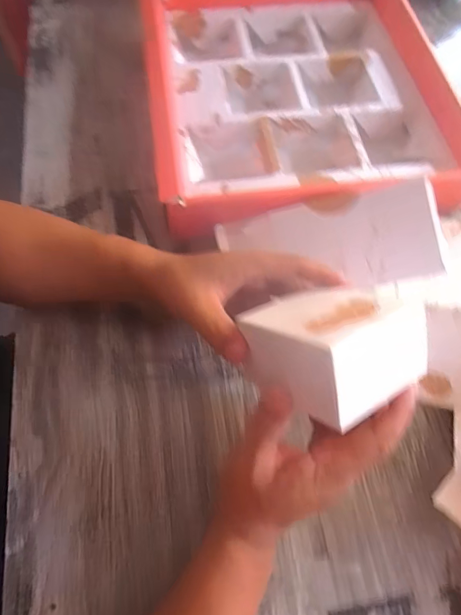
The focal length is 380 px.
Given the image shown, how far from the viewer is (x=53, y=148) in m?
0.48

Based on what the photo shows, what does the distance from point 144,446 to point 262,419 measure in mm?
145

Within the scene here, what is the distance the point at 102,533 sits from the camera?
315mm

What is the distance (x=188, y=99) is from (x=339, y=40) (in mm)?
289

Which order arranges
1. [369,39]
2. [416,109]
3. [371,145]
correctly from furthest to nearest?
[369,39]
[371,145]
[416,109]

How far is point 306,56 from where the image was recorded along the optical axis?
0.49 metres

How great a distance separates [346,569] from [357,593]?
0.052 feet

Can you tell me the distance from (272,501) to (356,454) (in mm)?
61

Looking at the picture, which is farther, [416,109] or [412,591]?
[416,109]

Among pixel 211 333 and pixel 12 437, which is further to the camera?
pixel 12 437

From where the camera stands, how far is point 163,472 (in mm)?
335

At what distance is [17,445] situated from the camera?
0.33 metres

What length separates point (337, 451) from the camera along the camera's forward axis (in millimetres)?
248

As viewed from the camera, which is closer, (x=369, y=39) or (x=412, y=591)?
(x=412, y=591)

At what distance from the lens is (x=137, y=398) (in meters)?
0.35

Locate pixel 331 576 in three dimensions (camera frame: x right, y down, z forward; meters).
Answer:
(0.078, 0.210, 0.312)

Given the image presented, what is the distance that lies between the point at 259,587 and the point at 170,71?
0.53m

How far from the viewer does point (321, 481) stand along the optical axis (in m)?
0.25

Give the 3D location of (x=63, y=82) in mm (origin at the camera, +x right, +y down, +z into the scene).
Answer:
(-236, -318, 515)

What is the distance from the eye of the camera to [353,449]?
0.807 ft

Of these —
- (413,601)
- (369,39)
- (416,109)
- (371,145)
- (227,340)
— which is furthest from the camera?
(369,39)

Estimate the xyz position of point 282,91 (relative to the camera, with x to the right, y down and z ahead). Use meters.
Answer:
(0.070, -0.296, 0.514)

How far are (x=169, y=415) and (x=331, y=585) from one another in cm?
18.2
